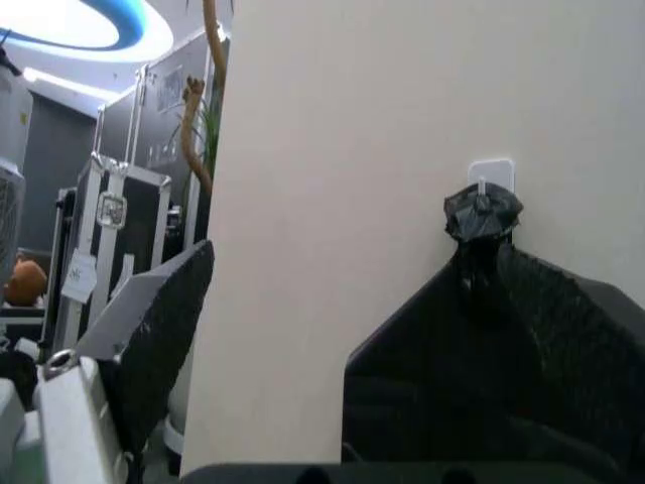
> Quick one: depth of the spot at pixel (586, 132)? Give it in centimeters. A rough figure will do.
around 33 centimeters
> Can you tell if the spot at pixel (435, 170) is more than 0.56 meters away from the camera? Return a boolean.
false
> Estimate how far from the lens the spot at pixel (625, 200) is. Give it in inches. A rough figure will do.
around 12 inches
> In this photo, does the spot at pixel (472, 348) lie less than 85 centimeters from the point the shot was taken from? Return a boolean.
true
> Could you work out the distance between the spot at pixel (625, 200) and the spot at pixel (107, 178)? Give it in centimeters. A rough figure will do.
around 125 centimeters
